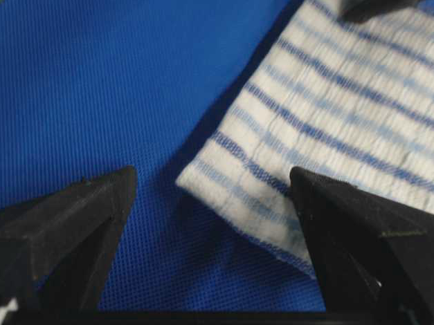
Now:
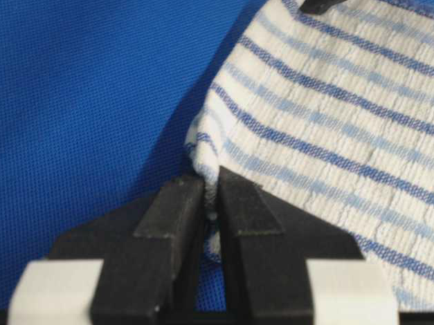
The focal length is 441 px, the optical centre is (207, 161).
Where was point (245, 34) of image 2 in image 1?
[282, 35]
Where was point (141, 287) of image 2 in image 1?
on the gripper
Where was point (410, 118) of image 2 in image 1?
out of view
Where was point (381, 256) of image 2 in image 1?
hidden
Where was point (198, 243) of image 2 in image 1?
on the gripper
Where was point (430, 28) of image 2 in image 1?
out of view
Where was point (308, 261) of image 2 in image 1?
moved
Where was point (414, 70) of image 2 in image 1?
out of view
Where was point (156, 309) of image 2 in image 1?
on the gripper
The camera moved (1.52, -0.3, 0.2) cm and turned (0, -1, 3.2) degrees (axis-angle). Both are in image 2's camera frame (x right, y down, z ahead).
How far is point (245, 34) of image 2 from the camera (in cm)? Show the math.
Match in image 1: (282, 35)
Lens distortion: small
Without the rotation = (282, 35) rotated by (0, 1, -3.2) degrees = (283, 30)
Parallax in x = 283 - 245 = 38 px
Pixels from centre = 283 - 207 = 76 px
Depth = (focal length * move right - pixels from centre * move ahead) / parallax = (441 * 1.52 - 76 * 0.2) / 38 = (670.32 - 15.2) / 38 = 655.12 / 38 = 17.2 cm
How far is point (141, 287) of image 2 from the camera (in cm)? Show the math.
Match in image 1: it moves with the camera, so can't triangulate
Estimated depth ≈ 7.6 cm
